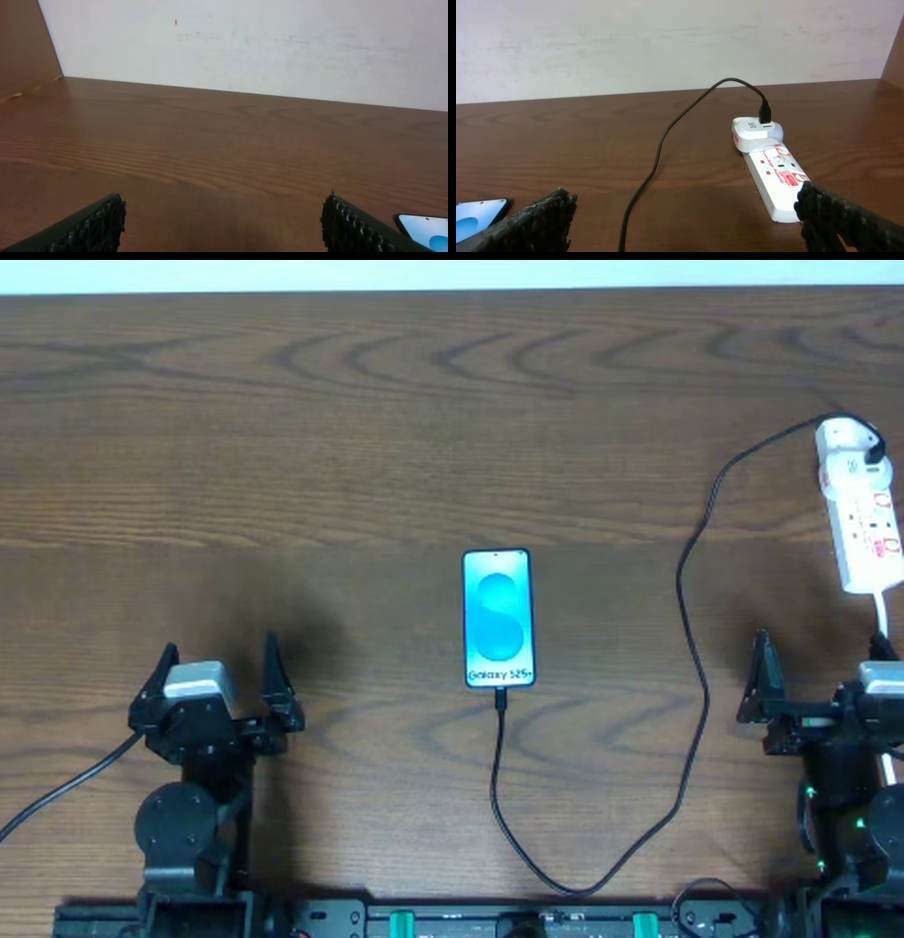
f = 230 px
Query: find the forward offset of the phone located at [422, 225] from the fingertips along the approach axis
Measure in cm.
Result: about 12.3 centimetres
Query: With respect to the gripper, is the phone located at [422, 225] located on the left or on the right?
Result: right
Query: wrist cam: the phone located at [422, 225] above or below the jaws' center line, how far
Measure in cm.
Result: down by 15.7 centimetres
